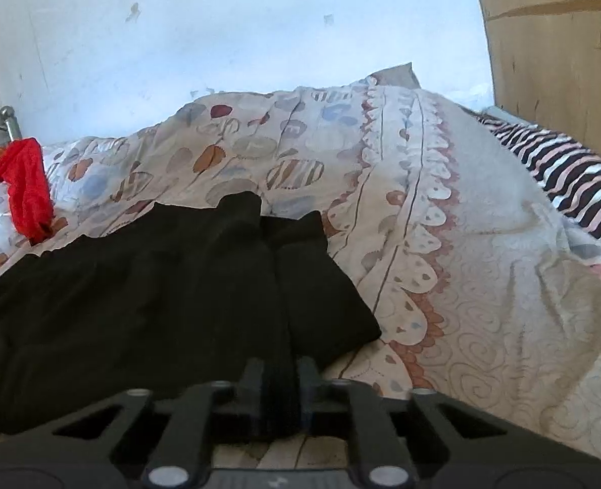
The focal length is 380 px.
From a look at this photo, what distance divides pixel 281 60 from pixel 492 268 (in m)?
1.371

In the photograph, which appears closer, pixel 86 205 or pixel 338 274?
pixel 338 274

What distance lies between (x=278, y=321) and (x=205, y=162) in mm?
447

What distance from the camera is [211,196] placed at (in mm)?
475

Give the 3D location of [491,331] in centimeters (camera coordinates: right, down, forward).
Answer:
(10.3, 4.4, 17.8)

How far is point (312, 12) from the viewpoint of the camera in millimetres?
1259

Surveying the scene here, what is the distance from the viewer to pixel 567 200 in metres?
0.402

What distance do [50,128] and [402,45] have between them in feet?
5.677

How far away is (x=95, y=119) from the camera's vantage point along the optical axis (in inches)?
61.19

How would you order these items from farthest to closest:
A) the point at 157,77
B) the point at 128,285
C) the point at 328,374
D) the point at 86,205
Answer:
the point at 157,77
the point at 86,205
the point at 128,285
the point at 328,374

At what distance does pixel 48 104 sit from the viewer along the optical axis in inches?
60.02

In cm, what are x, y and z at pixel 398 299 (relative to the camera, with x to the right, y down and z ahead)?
(6.1, 3.3, 22.3)

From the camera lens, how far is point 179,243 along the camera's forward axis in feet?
1.202

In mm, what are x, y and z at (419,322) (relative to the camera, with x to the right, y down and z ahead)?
(67, 42, 198)

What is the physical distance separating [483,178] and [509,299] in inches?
9.24

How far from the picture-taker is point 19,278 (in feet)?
1.271

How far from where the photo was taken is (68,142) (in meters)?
0.774

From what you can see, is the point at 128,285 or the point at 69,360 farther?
the point at 128,285

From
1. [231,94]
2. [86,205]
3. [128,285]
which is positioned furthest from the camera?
[231,94]

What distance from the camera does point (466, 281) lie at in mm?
226

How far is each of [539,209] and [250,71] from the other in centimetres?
132.8

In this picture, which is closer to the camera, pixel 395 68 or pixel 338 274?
pixel 338 274

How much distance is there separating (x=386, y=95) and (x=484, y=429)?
2.185 feet
